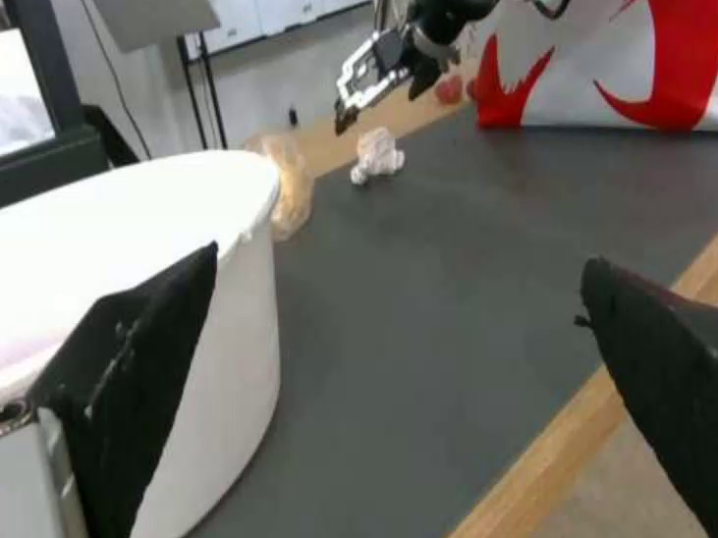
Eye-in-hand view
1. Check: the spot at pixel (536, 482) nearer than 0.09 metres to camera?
nope
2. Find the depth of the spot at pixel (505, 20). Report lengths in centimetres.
The spot at pixel (505, 20) lies at roughly 50.9 centimetres from the camera.
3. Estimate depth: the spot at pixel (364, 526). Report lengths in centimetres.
Relative to the camera, the spot at pixel (364, 526) sits at a depth of 19.7 centimetres.
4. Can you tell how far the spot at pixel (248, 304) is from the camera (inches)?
Relative to the camera, the spot at pixel (248, 304) sits at a depth of 8.3 inches.
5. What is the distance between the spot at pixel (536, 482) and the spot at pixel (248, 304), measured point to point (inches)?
In the real scene, the spot at pixel (536, 482) and the spot at pixel (248, 304) are separated by 5.4 inches, point to point.
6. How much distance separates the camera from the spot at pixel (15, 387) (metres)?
Relative to the camera, the spot at pixel (15, 387) sits at a depth of 0.143 metres.
